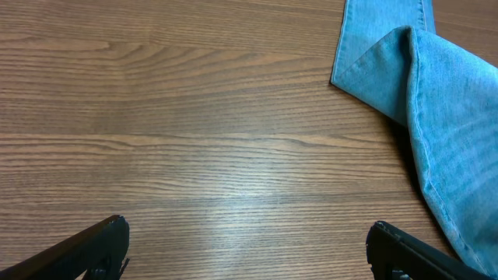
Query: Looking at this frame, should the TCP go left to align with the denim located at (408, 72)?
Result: No
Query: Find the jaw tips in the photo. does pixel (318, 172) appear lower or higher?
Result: Higher
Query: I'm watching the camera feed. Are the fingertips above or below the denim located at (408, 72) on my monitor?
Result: Below
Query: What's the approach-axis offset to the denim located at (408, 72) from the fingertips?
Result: About 23.3 centimetres
